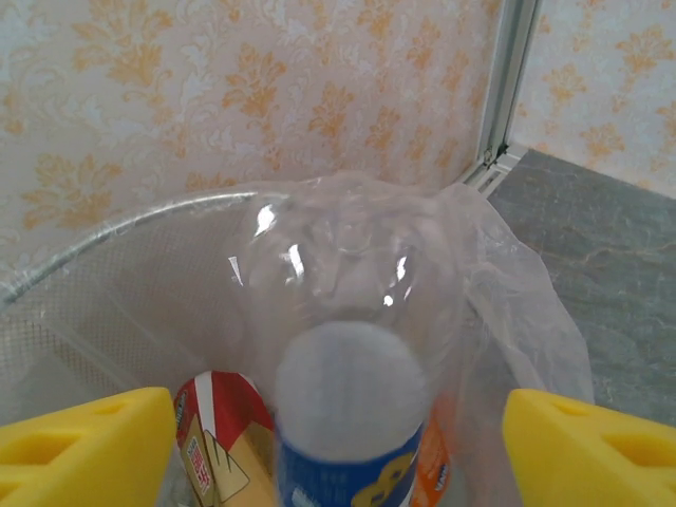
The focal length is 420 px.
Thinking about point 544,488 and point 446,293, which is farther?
point 446,293

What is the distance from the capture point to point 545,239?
0.523 metres

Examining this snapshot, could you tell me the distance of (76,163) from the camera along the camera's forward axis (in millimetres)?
232

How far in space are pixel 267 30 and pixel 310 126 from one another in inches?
3.64

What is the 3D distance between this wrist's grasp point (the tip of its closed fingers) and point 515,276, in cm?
10.8

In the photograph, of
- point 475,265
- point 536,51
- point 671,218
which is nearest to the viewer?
point 475,265

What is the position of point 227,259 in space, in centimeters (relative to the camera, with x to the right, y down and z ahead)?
(-6.5, 0.3, 25.5)

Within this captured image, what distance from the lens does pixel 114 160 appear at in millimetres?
248

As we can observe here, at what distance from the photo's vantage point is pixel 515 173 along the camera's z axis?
0.602m

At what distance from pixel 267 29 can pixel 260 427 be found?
0.283m

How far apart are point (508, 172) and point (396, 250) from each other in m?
0.481

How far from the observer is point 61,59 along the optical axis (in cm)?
20.4

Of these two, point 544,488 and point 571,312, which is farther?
point 571,312

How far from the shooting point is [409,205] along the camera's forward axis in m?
0.208

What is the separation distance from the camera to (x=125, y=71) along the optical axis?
0.747 feet

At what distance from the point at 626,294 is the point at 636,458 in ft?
1.577

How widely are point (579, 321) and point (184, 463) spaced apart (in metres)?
0.414

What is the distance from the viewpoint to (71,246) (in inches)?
8.57

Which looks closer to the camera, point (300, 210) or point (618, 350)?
point (300, 210)

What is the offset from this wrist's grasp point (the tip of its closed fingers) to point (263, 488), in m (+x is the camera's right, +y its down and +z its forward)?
(-0.047, 0.120, 0.178)

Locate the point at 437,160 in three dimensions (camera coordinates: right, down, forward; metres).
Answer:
(0.149, -0.134, 0.589)

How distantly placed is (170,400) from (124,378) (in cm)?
20.7

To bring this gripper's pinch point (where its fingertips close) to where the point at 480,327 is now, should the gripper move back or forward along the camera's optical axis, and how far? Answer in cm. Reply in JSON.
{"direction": "forward", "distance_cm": 7.3}

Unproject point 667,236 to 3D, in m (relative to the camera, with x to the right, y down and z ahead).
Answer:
(0.409, -0.023, 0.504)

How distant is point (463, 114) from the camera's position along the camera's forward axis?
0.576 meters

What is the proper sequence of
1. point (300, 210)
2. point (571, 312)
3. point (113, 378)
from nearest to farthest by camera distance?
point (300, 210)
point (113, 378)
point (571, 312)

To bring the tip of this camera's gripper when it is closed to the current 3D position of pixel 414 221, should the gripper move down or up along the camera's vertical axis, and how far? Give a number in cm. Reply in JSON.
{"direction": "up", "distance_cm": 5.1}
